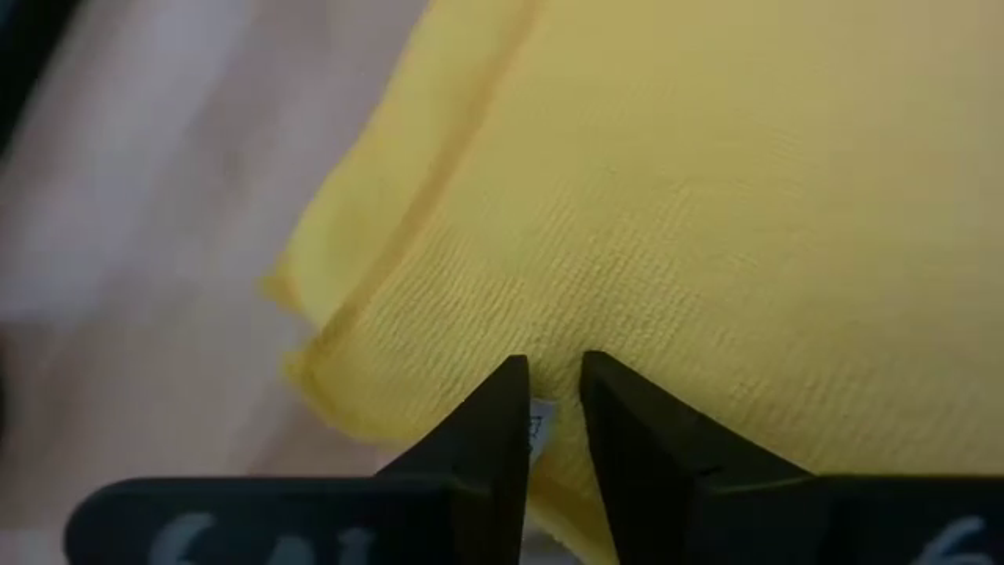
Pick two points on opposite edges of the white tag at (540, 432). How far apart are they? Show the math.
Real size ≈ 1.2 cm
Endpoints: (539, 455), (543, 400)
Size in pixels = √((543 - 539)² + (455 - 400)²) = 55 px
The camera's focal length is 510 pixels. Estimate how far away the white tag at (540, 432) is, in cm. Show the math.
Distance = focal length · real size / size in pixels = 510 · 1.2 / 55 = 11.1 cm
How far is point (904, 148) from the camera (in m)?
0.097
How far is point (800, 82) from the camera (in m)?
0.106
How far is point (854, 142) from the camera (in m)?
0.101
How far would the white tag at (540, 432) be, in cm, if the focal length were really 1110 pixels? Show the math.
Distance = focal length · real size / size in pixels = 1110 · 1.2 / 55 = 24.2 cm
